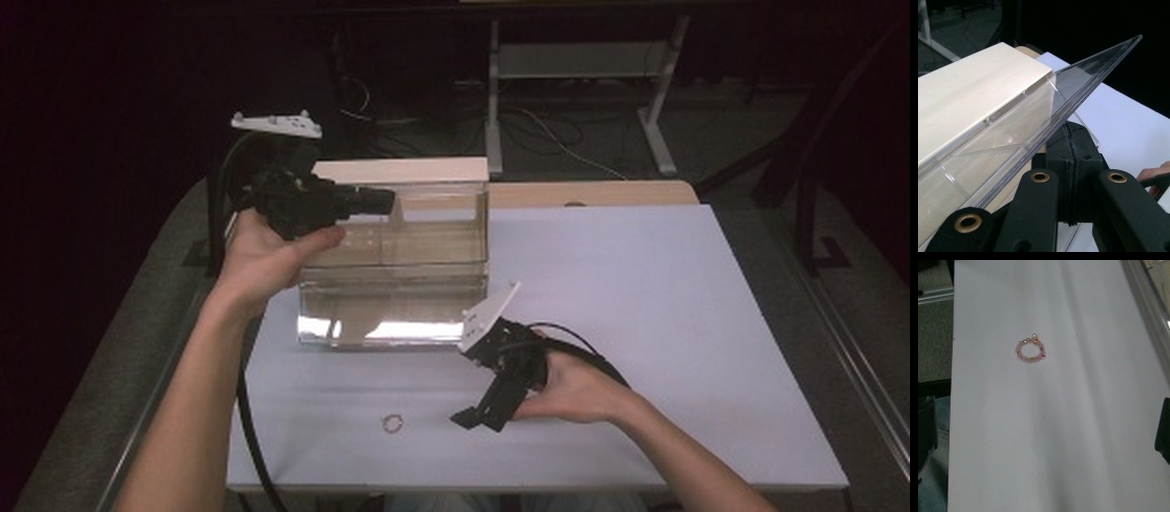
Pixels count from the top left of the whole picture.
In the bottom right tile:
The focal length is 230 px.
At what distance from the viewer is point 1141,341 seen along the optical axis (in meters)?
0.218

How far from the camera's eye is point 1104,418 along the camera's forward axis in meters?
0.191

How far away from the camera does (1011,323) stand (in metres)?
0.234

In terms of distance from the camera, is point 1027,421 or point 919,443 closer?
point 919,443

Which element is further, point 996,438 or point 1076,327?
point 1076,327

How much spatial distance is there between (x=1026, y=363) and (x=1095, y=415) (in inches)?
3.04

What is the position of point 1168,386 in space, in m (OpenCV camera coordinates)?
(0.103, 0.000, 0.200)

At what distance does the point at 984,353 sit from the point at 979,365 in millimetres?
13

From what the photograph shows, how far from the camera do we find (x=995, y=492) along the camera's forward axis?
0.172 metres

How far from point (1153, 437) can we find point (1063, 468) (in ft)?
0.241

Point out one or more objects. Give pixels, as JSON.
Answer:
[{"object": "small pink bead ring", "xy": [1030, 349]}]

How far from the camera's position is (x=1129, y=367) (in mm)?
208

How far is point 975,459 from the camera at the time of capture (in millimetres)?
182

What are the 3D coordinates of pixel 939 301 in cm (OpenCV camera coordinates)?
(-52.7, -42.8, 110.3)

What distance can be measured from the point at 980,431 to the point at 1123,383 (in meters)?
0.129

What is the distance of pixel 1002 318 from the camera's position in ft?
0.777

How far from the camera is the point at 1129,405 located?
0.195 m
